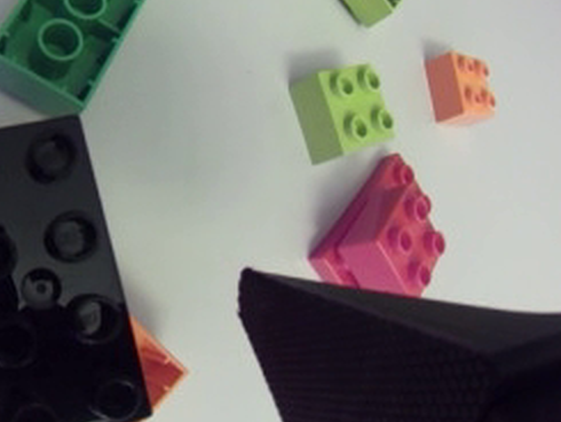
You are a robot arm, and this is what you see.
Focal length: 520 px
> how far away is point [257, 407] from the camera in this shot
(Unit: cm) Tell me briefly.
Roughly 17.9 centimetres.
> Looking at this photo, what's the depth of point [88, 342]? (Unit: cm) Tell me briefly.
9.0 centimetres from the camera.
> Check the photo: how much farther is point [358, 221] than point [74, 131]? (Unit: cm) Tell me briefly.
Roughly 10.3 centimetres farther from the camera.
